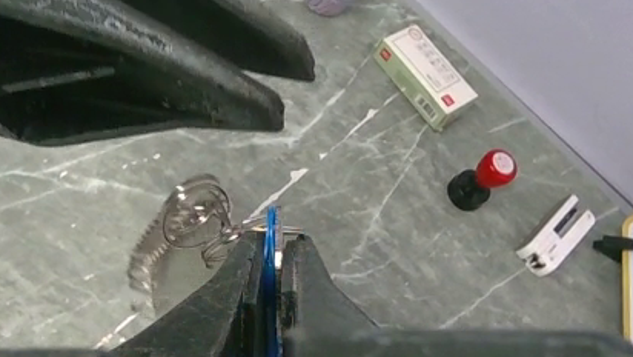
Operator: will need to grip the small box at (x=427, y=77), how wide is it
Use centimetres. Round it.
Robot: Approximately 6 centimetres
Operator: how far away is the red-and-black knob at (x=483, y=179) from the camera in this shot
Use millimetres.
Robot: Approximately 595 millimetres
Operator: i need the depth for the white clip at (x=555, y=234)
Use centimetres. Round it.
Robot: Approximately 63 centimetres
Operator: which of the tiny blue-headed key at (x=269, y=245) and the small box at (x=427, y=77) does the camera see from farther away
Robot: The small box
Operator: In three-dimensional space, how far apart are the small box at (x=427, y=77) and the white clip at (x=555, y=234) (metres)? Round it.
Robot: Approximately 0.21 metres
